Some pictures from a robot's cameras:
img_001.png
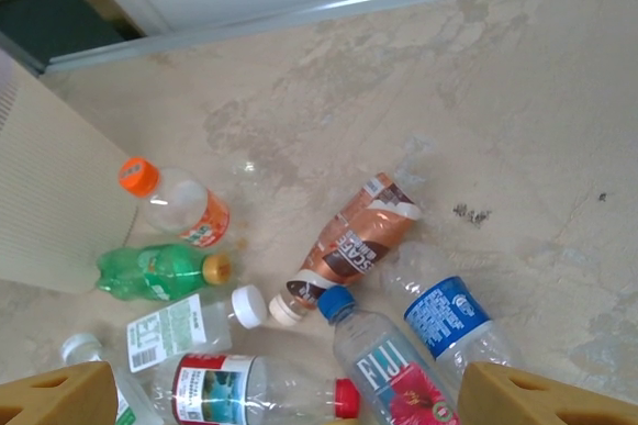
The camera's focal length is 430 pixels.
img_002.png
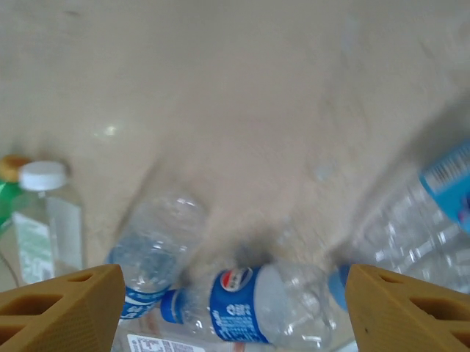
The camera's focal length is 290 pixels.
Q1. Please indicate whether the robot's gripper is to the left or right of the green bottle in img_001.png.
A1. right

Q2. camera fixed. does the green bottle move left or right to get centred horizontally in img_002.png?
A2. right

